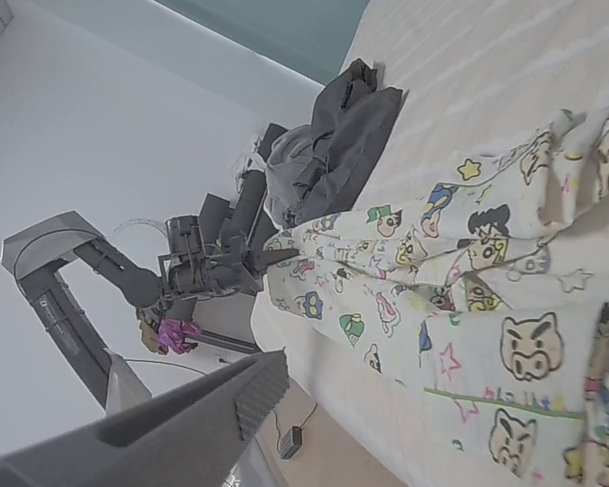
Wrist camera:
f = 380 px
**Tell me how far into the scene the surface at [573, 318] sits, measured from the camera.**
17.5 centimeters

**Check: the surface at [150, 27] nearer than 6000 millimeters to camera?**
yes

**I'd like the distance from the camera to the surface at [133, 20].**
259.2 centimeters

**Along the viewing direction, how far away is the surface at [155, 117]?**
279.6 centimeters

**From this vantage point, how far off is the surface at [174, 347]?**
256.5 centimeters

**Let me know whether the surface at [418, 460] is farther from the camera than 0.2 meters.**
yes

